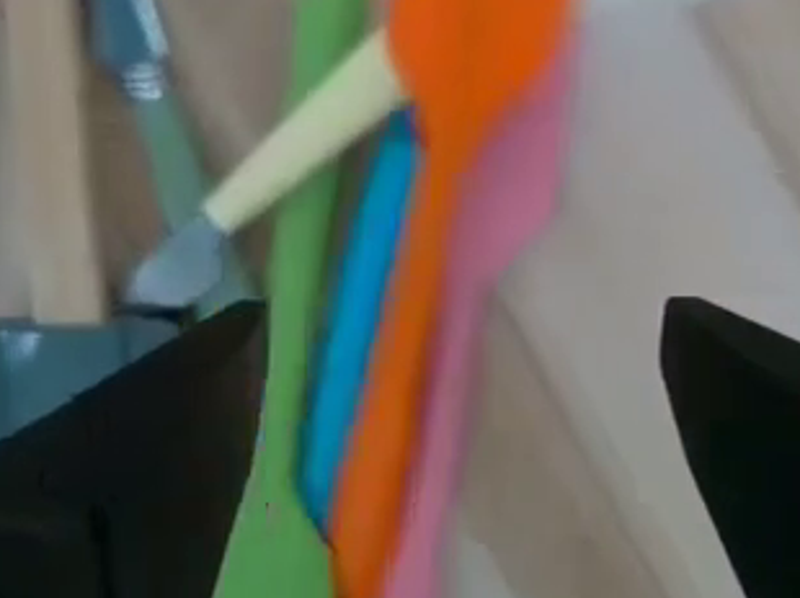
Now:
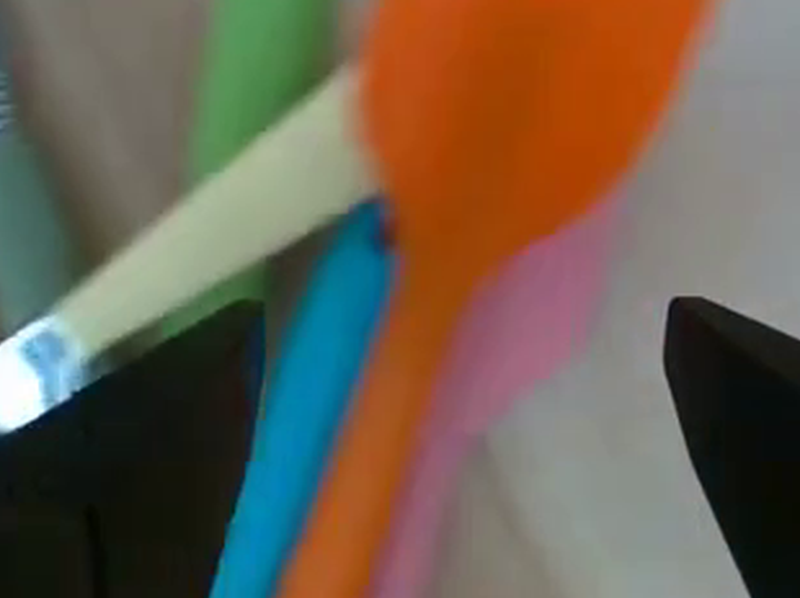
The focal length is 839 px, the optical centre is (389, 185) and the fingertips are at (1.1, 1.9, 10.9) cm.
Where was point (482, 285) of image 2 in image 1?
[475, 146]
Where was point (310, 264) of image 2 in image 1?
[369, 157]
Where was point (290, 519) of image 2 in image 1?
[361, 358]
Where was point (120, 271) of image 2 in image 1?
[243, 175]
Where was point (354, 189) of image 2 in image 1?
[391, 95]
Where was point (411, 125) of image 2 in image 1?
[421, 54]
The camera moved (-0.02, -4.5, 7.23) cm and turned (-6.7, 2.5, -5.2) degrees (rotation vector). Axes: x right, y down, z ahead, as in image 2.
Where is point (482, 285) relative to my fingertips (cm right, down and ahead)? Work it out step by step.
Same point in image 1: (475, 146)
Lens distortion: small
Without the rotation = (475, 146) rotated by (6.7, -2.5, 5.2) degrees = (447, 54)
Parallax in y = 54 − 285 = -231 px
Pixels from centre = 54 − 185 = -131 px
Depth = (focal length × move down − pixels from centre × move ahead) / parallax = (839 × (-4.5) − (-131) × 7.23) / (-231) = (-3775.5 − (-947.13)) / (-231) = -2828.37 / (-231) = 12.2 cm
Right of the camera = (x − centre x) × depth / focal length = (482 − 389) × 12.2 / 839 = 1.4 cm
Down from the camera = (y − centre y) × depth / focal length = (285 − 185) × 12.2 / 839 = 1.5 cm
From the fingertips = (right, down, depth) − fingertips = (1.4, 1.5, 12.2) − (1.1, 1.9, 10.9) = (0.3, -0.4, 1.3) cm
Would closing now pinch that exact spot? maybe
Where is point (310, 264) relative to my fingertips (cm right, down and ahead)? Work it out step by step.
Same point in image 1: (369, 157)
Lens distortion: small
Without the rotation = (369, 157) rotated by (6.7, -2.5, 5.2) degrees = (339, 55)
Parallax in y = 55 − 264 = -209 px
Pixels from centre = 55 − 185 = -130 px
Depth = (focal length × move down − pixels from centre × move ahead) / parallax = (839 × (-4.5) − (-130) × 7.23) / (-209) = (-3775.5 − (-939.9)) / (-209) = -2835.6 / (-209) = 13.6 cm
Right of the camera = (x − centre x) × depth / focal length = (310 − 389) × 13.6 / 839 = -1.3 cm
Down from the camera = (y − centre y) × depth / focal length = (264 − 185) × 13.6 / 839 = 1.3 cm
From the fingertips = (right, down, depth) − fingertips = (-1.3, 1.3, 13.6) − (1.1, 1.9, 10.9) = (-2.4, -0.6, 2.7) cm
Would closing now pinch that exact spot? no
